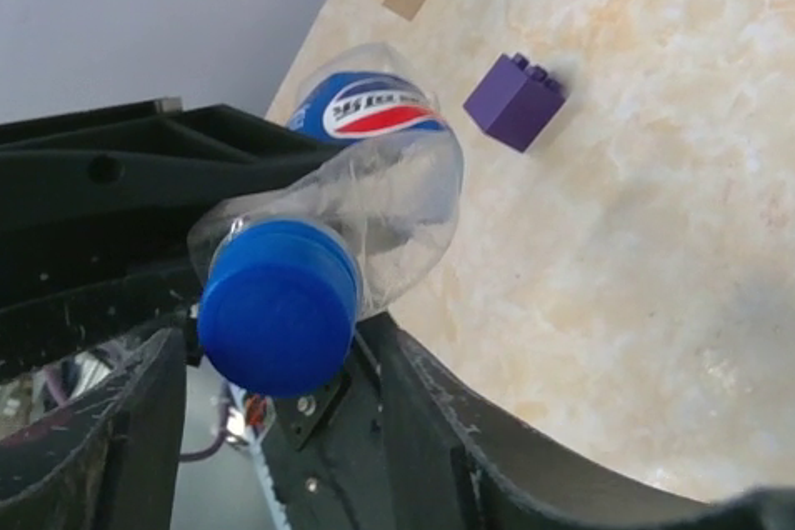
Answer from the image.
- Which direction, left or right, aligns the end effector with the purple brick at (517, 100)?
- right
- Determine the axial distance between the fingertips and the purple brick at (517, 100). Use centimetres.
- approximately 23.0 cm
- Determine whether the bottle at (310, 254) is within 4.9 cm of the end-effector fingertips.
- yes
